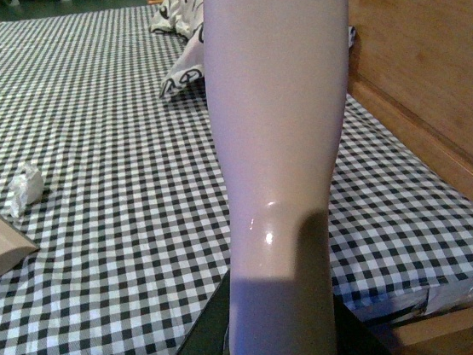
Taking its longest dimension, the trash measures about 8.0 cm.
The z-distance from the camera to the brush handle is 8.1 cm.
